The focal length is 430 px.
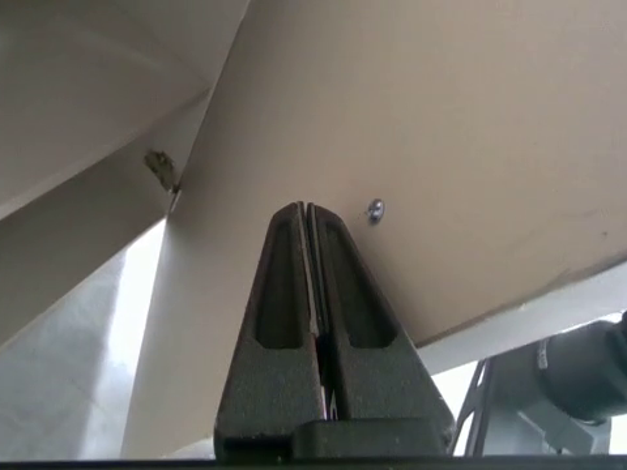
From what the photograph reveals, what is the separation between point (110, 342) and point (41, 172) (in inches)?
17.08

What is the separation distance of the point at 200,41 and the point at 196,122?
10.8 cm

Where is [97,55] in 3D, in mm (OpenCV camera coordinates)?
(-231, -192, 433)

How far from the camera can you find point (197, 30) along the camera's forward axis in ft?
1.487

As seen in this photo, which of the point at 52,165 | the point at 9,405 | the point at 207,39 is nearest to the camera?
the point at 52,165

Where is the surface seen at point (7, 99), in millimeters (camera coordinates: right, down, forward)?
(-277, -123, 358)

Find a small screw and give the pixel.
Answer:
[376, 209]

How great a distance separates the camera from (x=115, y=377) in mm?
666

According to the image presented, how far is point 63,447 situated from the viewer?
1.912 ft

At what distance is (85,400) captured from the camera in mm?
628

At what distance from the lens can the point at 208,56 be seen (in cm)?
47.1

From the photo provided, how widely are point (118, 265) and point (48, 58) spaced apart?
0.430 meters

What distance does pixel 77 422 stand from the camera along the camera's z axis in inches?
23.93

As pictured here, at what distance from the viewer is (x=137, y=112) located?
1.382 feet

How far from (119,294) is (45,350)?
14.8 centimetres

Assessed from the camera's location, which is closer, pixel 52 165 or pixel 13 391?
pixel 52 165

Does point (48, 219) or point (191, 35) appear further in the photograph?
point (48, 219)

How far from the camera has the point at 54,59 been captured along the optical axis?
404mm
